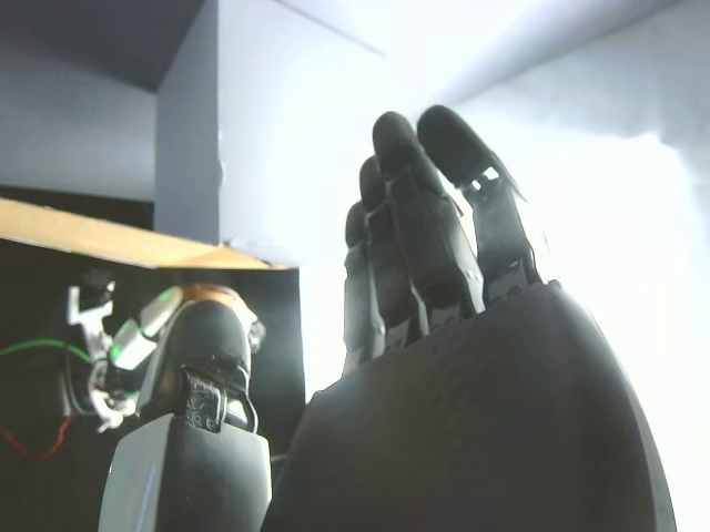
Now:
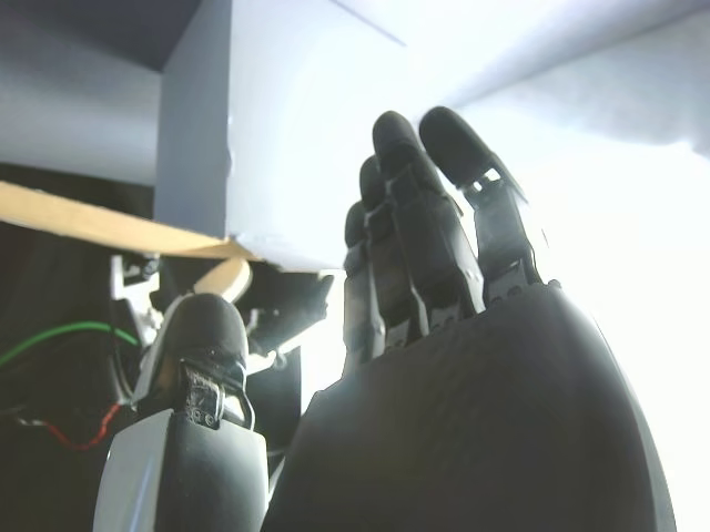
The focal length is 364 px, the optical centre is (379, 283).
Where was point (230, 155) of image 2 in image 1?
[222, 167]
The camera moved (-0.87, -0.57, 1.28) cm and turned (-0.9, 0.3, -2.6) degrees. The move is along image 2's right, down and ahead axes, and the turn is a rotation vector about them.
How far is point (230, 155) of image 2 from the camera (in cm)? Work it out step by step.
Same point in image 1: (222, 167)
Lens distortion: small
Without the rotation = (222, 167) rotated by (0.9, -0.3, 2.6) degrees = (224, 153)
Shift in x = 224 - 230 = -6 px, too small to triangulate
Depth ~ 19.9 cm
